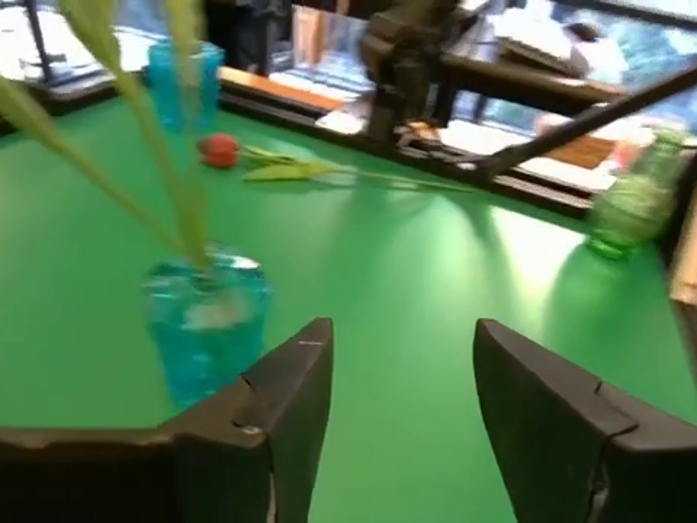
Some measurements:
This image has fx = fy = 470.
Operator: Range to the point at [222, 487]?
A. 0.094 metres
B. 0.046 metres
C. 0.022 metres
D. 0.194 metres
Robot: B.
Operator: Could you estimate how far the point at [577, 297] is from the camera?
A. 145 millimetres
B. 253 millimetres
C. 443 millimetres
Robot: C.
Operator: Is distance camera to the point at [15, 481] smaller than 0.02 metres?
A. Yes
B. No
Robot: B.
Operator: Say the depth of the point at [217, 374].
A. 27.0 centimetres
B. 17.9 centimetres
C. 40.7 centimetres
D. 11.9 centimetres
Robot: A.
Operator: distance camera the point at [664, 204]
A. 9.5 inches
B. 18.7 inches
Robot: B.
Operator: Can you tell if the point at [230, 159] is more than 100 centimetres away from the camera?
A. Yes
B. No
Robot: B.
